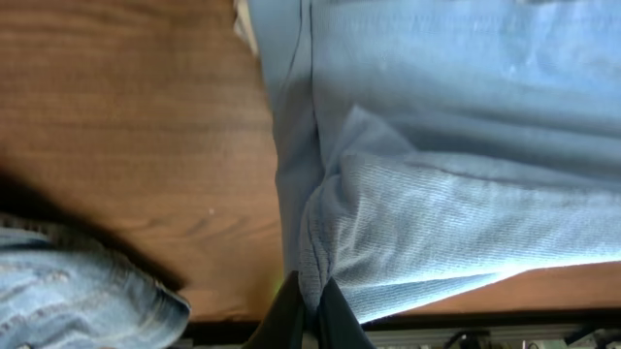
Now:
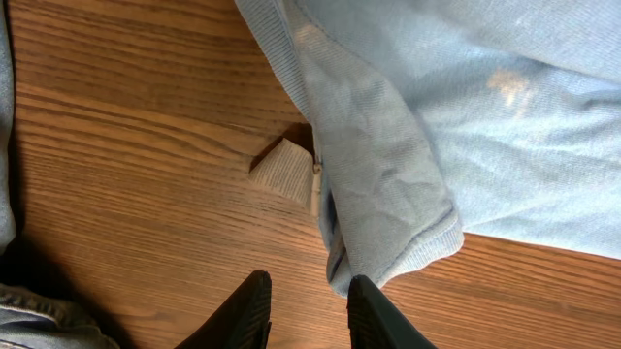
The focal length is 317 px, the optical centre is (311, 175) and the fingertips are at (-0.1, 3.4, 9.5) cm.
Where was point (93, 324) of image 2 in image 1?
[93, 240]
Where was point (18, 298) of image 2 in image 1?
[1, 219]
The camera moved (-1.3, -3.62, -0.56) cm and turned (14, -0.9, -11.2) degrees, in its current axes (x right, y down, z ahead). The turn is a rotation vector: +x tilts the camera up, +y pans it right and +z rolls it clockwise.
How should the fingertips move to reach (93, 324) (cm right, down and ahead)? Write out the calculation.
Same point in image 1: (93, 240)
Lens distortion: small
With the camera's turn undone = (93, 240) rotated by (-14, 0.9, 11.2) degrees = (69, 277)
Disparity in y = 277 - 324 = -47 px
Pixels from centre = 277 - 175 = 102 px
Depth = (focal length × move down - pixels from centre × move ahead) / disparity = (317 × (-3.62) - 102 × (-0.56)) / (-47) = (-1147.54 - (-57.12)) / (-47) = -1090.42 / (-47) = 23.2 cm
Right of the camera ≈ -16.2 cm
Down from the camera ≈ 11.1 cm
From the fingertips = (right, down, depth) - fingertips = (-16.2, 11.1, 23.2) - (-0.1, 3.4, 9.5) = (-16.1, 7.7, 13.7) cm
Would the fingertips close on that exact spot? no
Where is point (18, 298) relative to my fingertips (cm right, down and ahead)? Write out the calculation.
Same point in image 1: (1, 219)
Lens distortion: small
With the camera's turn undone = (1, 219) rotated by (-14, 0.9, 11.2) degrees = (-12, 236)
Disparity in y = 236 - 298 = -62 px
Pixels from centre = 236 - 175 = 61 px
Depth = (focal length × move down - pixels from centre × move ahead) / disparity = (317 × (-3.62) - 61 × (-0.56)) / (-62) = (-1147.54 - (-34.16)) / (-62) = -1113.38 / (-62) = 18.0 cm
Right of the camera ≈ -16.8 cm
Down from the camera ≈ 7.1 cm
From the fingertips = (right, down, depth) - fingertips = (-16.8, 7.1, 18.0) - (-0.1, 3.4, 9.5) = (-16.7, 3.7, 8.5) cm
Would the fingertips close on that exact spot? no
